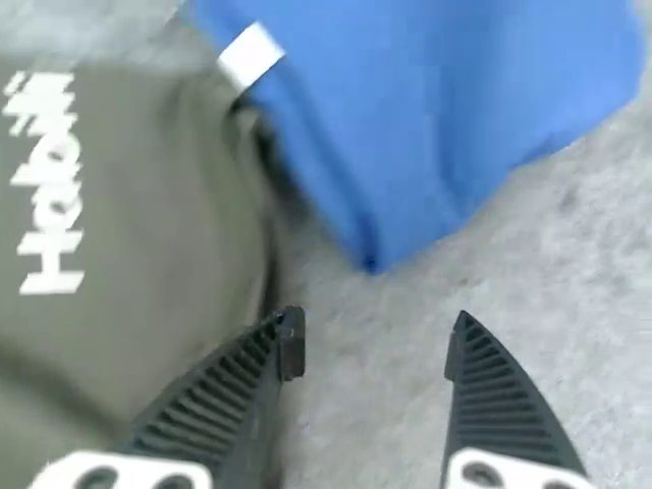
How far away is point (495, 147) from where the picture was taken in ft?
0.534

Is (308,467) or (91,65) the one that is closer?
(91,65)

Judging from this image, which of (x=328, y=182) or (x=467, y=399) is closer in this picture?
(x=467, y=399)

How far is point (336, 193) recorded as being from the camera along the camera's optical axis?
5.73 inches

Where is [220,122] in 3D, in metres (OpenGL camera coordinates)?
(-0.042, 0.045, -0.168)

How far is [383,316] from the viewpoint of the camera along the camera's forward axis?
0.183m

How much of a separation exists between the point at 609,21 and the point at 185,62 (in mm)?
150

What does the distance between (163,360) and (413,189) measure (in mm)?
109

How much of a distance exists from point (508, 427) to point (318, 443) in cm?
11.4

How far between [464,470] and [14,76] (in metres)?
0.179

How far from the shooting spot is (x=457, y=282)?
0.188 m

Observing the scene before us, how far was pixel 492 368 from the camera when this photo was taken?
0.339 feet

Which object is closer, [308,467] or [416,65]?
[416,65]

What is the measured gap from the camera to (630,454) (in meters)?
0.206

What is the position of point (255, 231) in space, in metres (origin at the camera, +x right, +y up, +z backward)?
(-0.030, 0.005, -0.173)

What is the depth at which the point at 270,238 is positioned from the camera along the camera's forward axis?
0.570 feet

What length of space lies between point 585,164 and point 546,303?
0.061m

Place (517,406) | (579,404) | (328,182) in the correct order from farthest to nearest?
(579,404) → (328,182) → (517,406)

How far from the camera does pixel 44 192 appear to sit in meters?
0.159

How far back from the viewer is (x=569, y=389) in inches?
7.85

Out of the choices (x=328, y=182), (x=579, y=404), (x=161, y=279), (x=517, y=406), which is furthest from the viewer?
(x=579, y=404)

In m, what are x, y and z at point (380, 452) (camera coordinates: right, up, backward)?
(0.018, -0.084, -0.187)

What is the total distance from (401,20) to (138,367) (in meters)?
0.153
